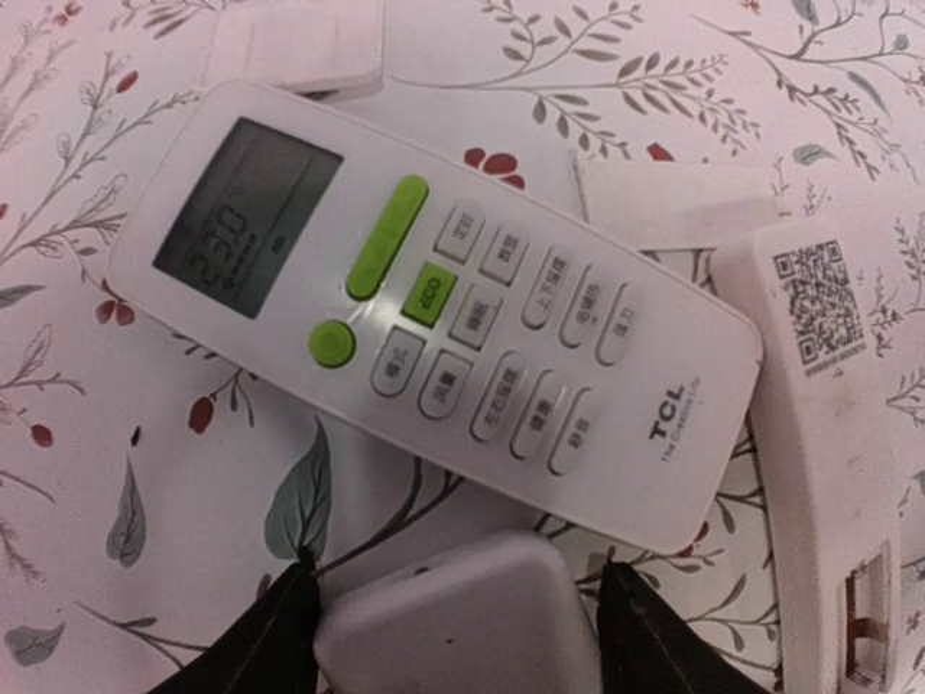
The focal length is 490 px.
how far to the QR label from gripper tips in each direction
Measure in centimetres. A rough figure will do. Answer in JSON. Use signs: + is left and down and forward.
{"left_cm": -8, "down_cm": -6, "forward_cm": 3}
